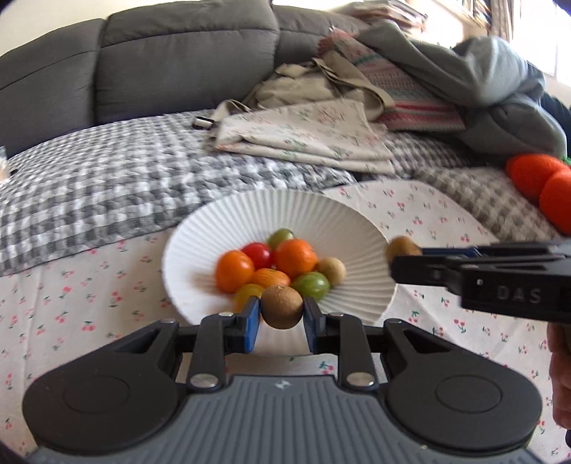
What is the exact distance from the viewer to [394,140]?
513mm

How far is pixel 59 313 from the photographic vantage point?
7.86 inches

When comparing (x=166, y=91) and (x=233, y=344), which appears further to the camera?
(x=166, y=91)

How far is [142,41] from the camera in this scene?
557mm

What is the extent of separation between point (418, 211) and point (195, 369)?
383 millimetres

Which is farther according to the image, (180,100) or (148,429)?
(180,100)

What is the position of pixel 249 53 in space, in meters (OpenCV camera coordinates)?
(-0.100, -0.575, 0.668)

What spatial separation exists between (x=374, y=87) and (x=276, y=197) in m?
0.418

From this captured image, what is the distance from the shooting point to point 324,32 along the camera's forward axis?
759mm

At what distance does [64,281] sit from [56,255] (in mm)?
46

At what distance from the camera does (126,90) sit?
583 millimetres

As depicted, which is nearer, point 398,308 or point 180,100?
point 398,308

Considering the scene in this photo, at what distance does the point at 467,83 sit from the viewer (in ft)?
1.344

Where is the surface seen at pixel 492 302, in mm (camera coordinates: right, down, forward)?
(88, 26, 83)

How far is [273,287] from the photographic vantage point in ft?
0.480

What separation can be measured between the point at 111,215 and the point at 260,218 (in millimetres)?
189

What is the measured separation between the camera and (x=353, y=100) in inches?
20.25

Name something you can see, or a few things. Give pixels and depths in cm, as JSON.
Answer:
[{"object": "pale round fruit", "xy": [332, 271], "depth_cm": 23.4}, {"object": "white ribbed bowl", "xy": [222, 222], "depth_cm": 28.8}, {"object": "red tomato", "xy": [257, 253], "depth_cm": 24.3}]
